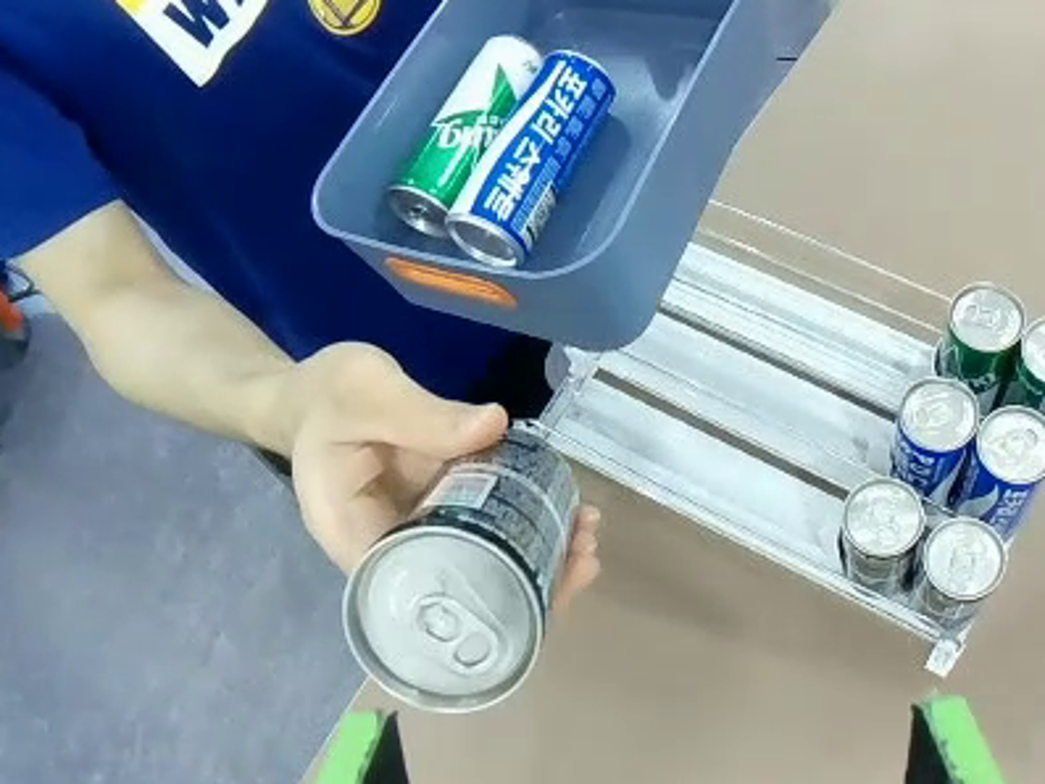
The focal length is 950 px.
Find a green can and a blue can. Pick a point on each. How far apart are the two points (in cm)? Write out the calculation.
Green can: at (501, 77), depth ≈ 55.4 cm
Blue can: at (501, 211), depth ≈ 52.3 cm
Difference in the image plane ≈ 9.4 cm
Depth difference = 55.4 - 52.3 = 3.1 cm
Straight-line distance = √(difference in the image plane² + depth difference²) = √(9.4² + 3.1²) = 9.9 cm
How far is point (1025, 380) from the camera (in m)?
0.59
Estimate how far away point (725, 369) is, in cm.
76.3
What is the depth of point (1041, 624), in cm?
65.0
